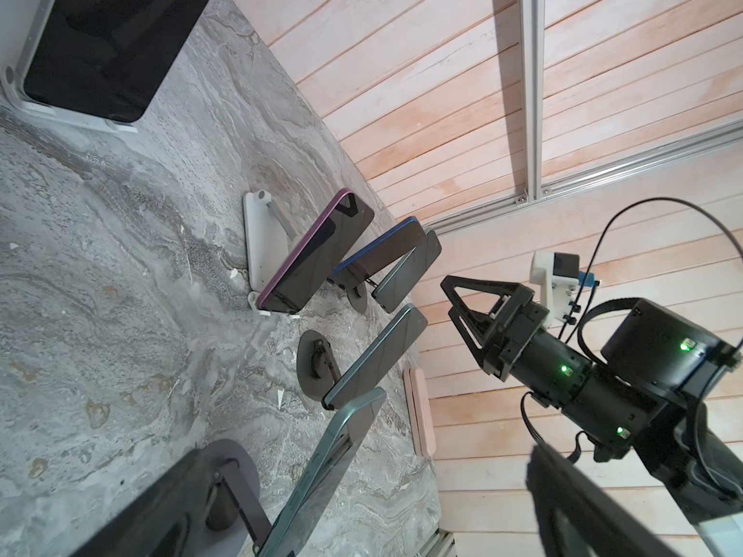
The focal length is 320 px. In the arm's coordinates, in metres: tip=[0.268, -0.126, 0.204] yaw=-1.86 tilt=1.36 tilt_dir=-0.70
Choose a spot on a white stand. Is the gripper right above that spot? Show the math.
White stand: pixel (10, 4)
Where the gripper would land: (31, 502)
Gap right in the image ≈ -0.139 m
Gap up in the image ≈ 0.236 m
Image right, in the arm's axes = (cos(yaw), sin(yaw)) = (cos(-1.86), sin(-1.86)) = (-0.285, -0.958)
Image up, in the arm's axes = (-sin(yaw), cos(yaw)) = (0.958, -0.285)
Move = gap right × image right + gap up × image up = -0.139 × (-0.285, -0.958) + 0.236 × (0.958, -0.285) = (0.266, 0.066) m
Goal = tip + move = (0.268, -0.126) + (0.266, 0.066) = (0.534, -0.060) m
Distance to move = √(0.266² + 0.066²) = 0.274 m
Lined up (within 0.02 m)? 0.274 ≥ 0.02, so no
